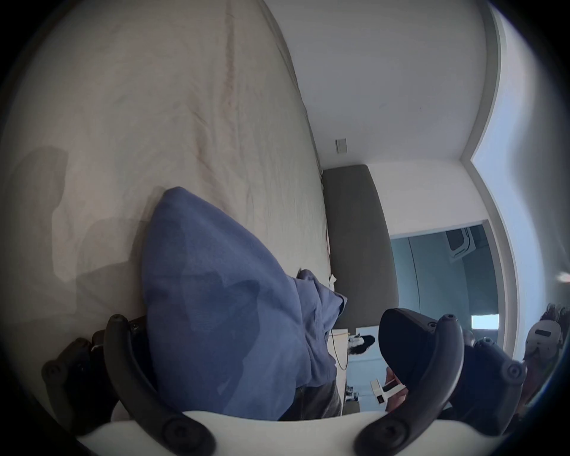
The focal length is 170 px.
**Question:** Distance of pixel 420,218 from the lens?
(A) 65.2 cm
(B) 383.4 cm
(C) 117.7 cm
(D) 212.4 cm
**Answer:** (C)

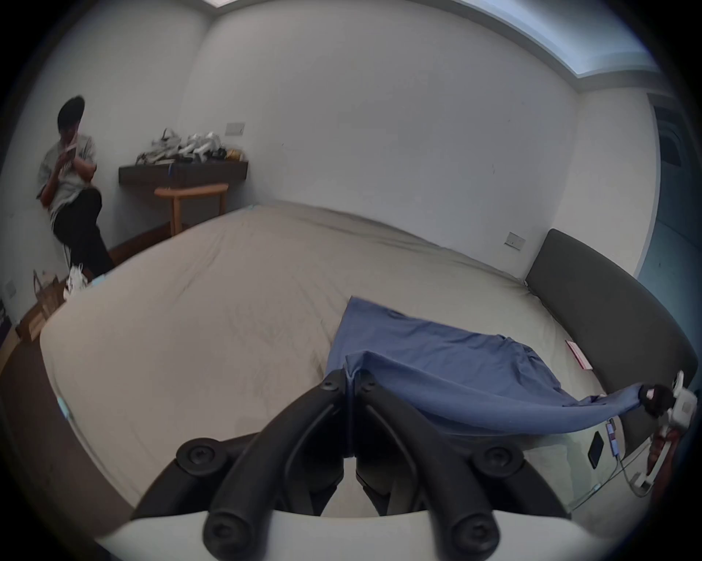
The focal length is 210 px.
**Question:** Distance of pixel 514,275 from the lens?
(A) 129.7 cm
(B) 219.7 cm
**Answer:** (A)

